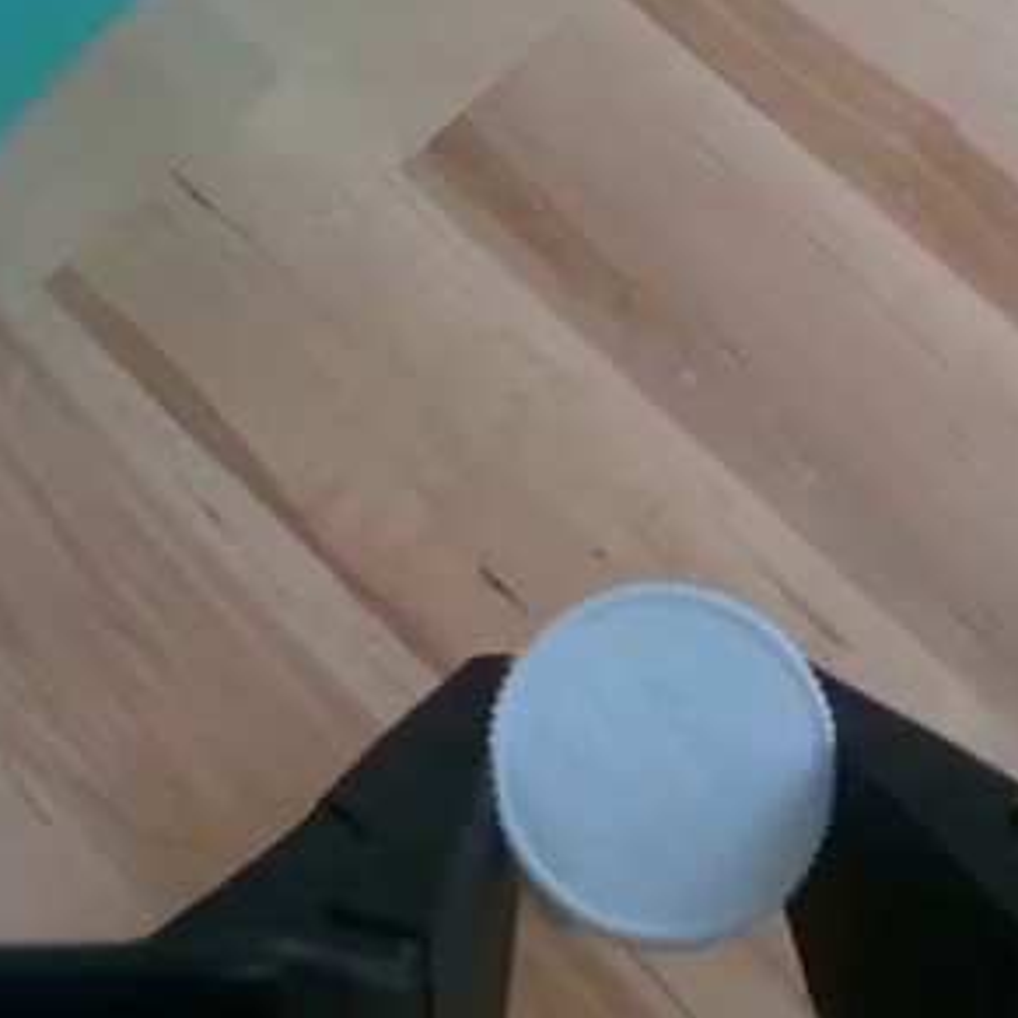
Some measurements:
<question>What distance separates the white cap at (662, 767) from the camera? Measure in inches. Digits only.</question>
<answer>3.3</answer>
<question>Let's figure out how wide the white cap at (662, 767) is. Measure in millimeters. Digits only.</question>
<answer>26</answer>
